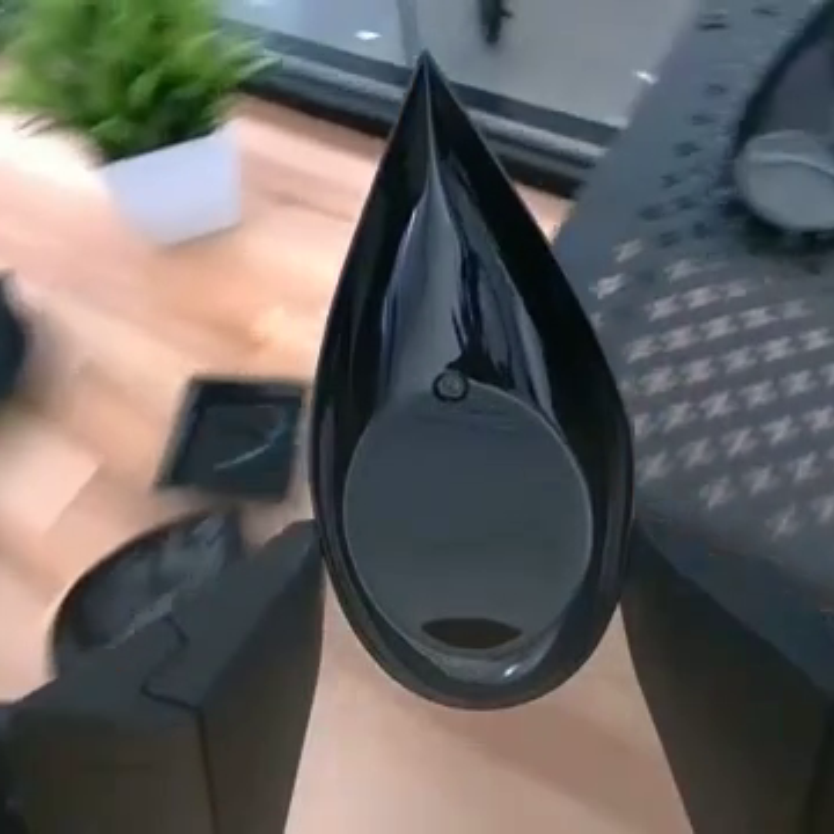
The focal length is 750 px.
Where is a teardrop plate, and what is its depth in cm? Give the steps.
Position in the image: (466, 441)
Opposite edges: (318, 382), (612, 382)
Apparent size = 612 − 318 = 294 px
Real size ≈ 3.9 cm
Distance = focal length × real size / apparent size = 750 × 3.9 / 294 = 9.9 cm
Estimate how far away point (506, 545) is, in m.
0.098
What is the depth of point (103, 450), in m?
0.363
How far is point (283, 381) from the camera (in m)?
0.359
